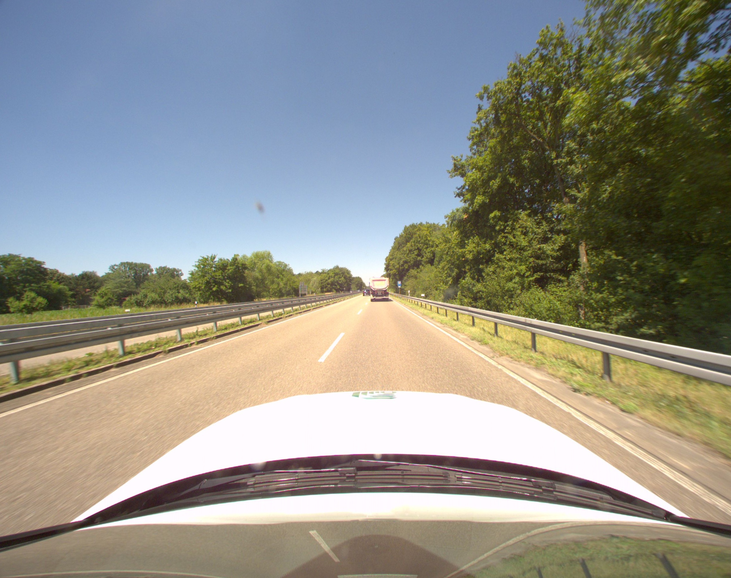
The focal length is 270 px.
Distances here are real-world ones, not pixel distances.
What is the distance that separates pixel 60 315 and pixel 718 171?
34069 mm

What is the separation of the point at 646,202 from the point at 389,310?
15.2 metres

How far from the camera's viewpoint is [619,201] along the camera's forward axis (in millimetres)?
7152

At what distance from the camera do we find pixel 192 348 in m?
7.72

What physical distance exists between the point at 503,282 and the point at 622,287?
247 inches

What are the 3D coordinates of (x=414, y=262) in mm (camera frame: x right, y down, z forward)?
(7709, -4382, 48587)

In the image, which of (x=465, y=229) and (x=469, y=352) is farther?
(x=465, y=229)

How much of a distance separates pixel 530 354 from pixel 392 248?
5760cm

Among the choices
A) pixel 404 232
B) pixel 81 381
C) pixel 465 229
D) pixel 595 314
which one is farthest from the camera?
pixel 404 232

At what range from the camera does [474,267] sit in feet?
54.7

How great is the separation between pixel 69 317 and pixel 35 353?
21995 millimetres

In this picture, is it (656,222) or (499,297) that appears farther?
(499,297)

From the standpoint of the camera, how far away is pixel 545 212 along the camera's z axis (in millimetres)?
13841

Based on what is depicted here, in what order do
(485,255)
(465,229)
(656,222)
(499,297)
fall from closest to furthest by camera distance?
1. (656,222)
2. (499,297)
3. (485,255)
4. (465,229)

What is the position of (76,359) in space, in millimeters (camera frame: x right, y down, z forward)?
(-7132, 1716, 6643)

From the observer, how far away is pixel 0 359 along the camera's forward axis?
451 cm

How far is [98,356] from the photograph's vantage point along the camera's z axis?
688 centimetres

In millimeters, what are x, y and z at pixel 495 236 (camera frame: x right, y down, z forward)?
(6741, -2717, 14752)

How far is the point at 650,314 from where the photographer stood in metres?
6.10

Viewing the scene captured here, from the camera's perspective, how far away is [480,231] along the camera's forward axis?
16258 mm

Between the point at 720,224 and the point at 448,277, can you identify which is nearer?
the point at 720,224

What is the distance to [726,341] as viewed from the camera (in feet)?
15.7

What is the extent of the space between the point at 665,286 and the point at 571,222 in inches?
102
